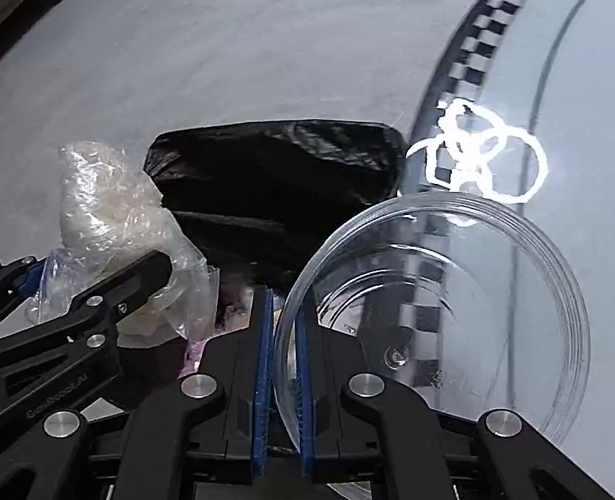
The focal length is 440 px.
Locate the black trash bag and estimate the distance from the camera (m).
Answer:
(278, 173), 0.513 m

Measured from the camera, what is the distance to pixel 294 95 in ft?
2.585

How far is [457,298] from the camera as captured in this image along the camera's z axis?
0.195 m

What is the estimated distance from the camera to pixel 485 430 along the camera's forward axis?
0.228ft

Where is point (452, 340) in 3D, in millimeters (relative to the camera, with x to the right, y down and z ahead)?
(65, 42, 190)

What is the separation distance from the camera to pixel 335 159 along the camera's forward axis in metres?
0.478

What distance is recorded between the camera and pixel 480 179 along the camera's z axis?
0.211m

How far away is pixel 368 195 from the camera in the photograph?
48.9 centimetres

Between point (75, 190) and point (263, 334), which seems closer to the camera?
point (263, 334)

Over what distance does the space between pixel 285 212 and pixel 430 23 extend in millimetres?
529

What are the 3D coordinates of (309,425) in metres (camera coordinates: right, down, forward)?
(0.001, 0.032, 0.078)

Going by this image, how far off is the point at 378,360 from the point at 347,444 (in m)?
0.125

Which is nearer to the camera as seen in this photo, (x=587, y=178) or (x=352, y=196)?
(x=587, y=178)

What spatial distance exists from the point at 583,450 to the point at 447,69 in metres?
0.217

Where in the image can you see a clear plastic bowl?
(451, 310)

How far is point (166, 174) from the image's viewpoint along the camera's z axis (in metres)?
0.541

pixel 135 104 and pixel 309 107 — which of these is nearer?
pixel 309 107

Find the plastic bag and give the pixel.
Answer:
(112, 209)

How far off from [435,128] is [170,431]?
206mm

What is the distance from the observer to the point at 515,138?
0.213 m
